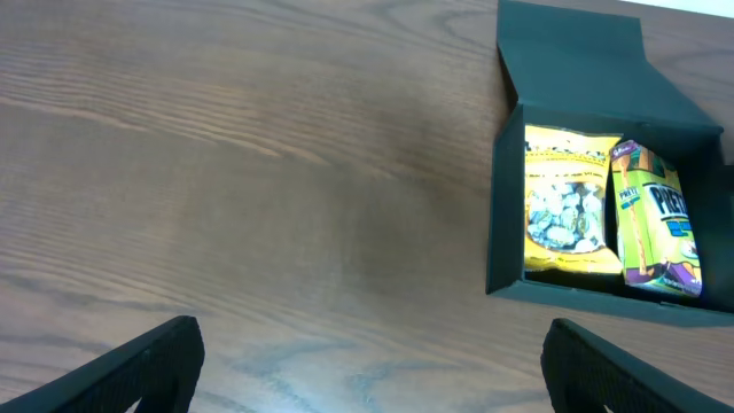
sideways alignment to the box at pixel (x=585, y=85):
242 millimeters right
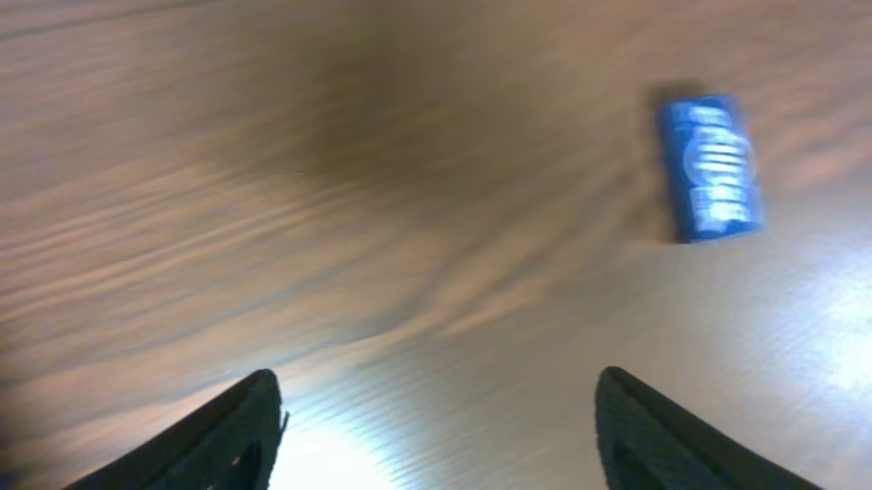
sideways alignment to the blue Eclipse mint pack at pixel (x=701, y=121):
141 millimeters right
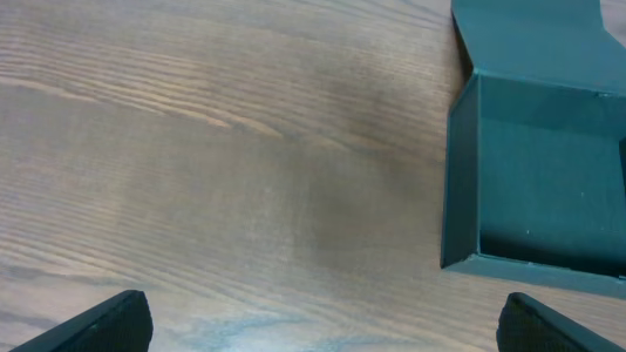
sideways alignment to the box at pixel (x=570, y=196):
269 millimeters right
